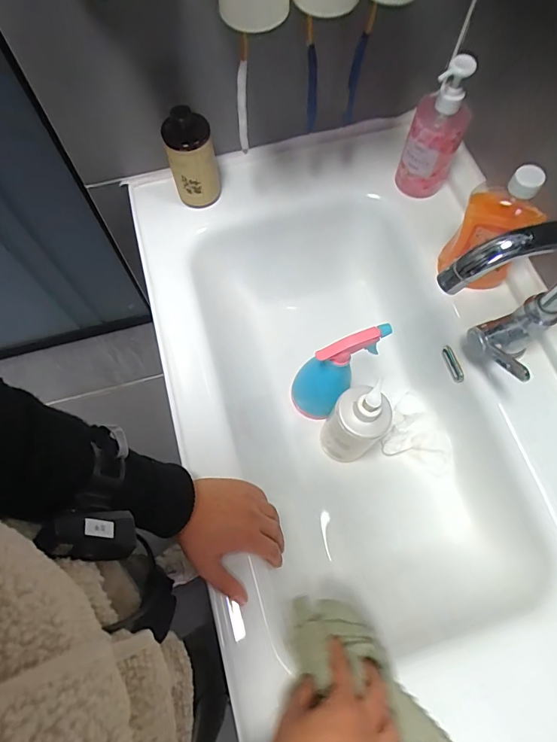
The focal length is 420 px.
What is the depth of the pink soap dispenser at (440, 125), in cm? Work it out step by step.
Endpoints: (463, 53), (415, 198)
Physical size ≈ 20.1 cm
Size in the image = √((463 - 415)² + (198 - 53)²) = 153 px
Depth = focal length · physical size / size in the image = 420 · 20.1 / 153 = 55.2 cm
